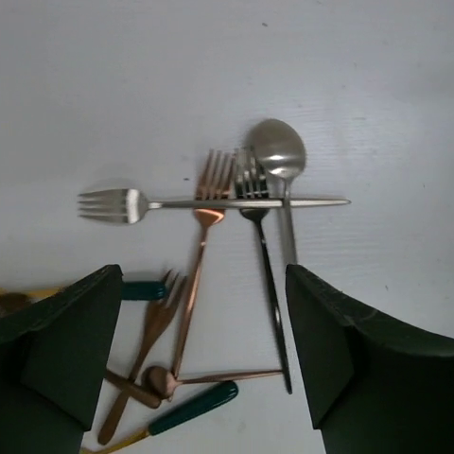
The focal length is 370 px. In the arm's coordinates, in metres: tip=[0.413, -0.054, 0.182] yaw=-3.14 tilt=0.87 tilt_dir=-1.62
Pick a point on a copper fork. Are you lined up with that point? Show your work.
Copper fork: at (211, 181)
Going straight down, the gripper lands at: (196, 248)
Error right in the image ≈ 0.012 m
Error up in the image ≈ 0.056 m
Image right, in the arm's axes = (cos(yaw), sin(yaw)) = (cos(-3.14), sin(-3.14)) = (-1.000, -0.002)
Image up, in the arm's axes = (-sin(yaw), cos(yaw)) = (0.002, -1.000)
Move = error right × image right + error up × image up = 0.012 × (-1.000, -0.002) + 0.056 × (0.002, -1.000) = (-0.012, -0.056) m
Goal = tip + move = (0.413, -0.054) + (-0.012, -0.056) = (0.401, -0.110) m
Length of the move = √((-0.012)² + (-0.056)²) = 0.057 m
Lined up (within 0.02 m)? 0.057 ≥ 0.02, so no
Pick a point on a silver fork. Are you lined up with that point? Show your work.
Silver fork: at (113, 202)
Going straight down, the gripper lands at: (196, 248)
Error right in the image ≈ -0.067 m
Error up in the image ≈ 0.038 m
Image right, in the arm's axes = (cos(yaw), sin(yaw)) = (cos(-3.14), sin(-3.14)) = (-1.000, -0.002)
Image up, in the arm's axes = (-sin(yaw), cos(yaw)) = (0.002, -1.000)
Move = error right × image right + error up × image up = -0.067 × (-1.000, -0.002) + 0.038 × (0.002, -1.000) = (0.067, -0.038) m
Goal = tip + move = (0.413, -0.054) + (0.067, -0.038) = (0.480, -0.092) m
Length of the move = √(0.067² + (-0.038)²) = 0.077 m
Lined up (within 0.02 m)? 0.077 ≥ 0.02, so no
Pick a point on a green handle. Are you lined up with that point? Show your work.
Green handle: at (194, 407)
Going straight down, the gripper lands at: (196, 248)
Error right in the image ≈ -0.003 m
Error up in the image ≈ -0.134 m
Image right, in the arm's axes = (cos(yaw), sin(yaw)) = (cos(-3.14), sin(-3.14)) = (-1.000, -0.002)
Image up, in the arm's axes = (-sin(yaw), cos(yaw)) = (0.002, -1.000)
Move = error right × image right + error up × image up = -0.003 × (-1.000, -0.002) + (-0.134) × (0.002, -1.000) = (0.003, 0.134) m
Goal = tip + move = (0.413, -0.054) + (0.003, 0.134) = (0.416, 0.080) m
Length of the move = √(0.003² + 0.134²) = 0.134 m
Lined up (within 0.02 m)? 0.134 ≥ 0.02, so no
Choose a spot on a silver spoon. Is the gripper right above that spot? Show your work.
Silver spoon: at (277, 149)
Going straight down, the gripper lands at: (196, 248)
Error right in the image ≈ 0.066 m
Error up in the image ≈ 0.081 m
Image right, in the arm's axes = (cos(yaw), sin(yaw)) = (cos(-3.14), sin(-3.14)) = (-1.000, -0.002)
Image up, in the arm's axes = (-sin(yaw), cos(yaw)) = (0.002, -1.000)
Move = error right × image right + error up × image up = 0.066 × (-1.000, -0.002) + 0.081 × (0.002, -1.000) = (-0.066, -0.081) m
Goal = tip + move = (0.413, -0.054) + (-0.066, -0.081) = (0.347, -0.135) m
Length of the move = √((-0.066)² + (-0.081)²) = 0.104 m
Lined up (within 0.02 m)? 0.104 ≥ 0.02, so no
